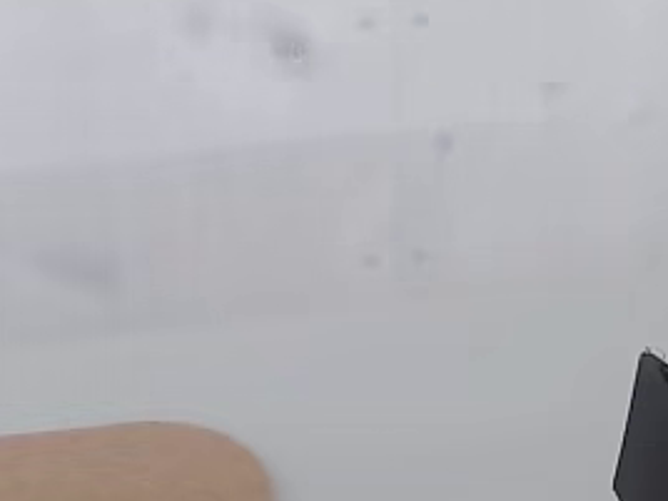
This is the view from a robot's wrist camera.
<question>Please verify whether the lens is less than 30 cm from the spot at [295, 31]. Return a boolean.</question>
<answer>False</answer>
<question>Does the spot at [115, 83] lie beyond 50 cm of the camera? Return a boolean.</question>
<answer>True</answer>
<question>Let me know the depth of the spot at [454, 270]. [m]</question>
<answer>About 0.805 m.</answer>
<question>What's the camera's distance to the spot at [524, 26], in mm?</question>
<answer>About 734 mm.</answer>
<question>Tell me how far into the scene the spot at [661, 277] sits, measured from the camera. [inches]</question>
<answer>About 20.8 in.</answer>
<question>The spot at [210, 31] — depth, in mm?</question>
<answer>About 706 mm.</answer>
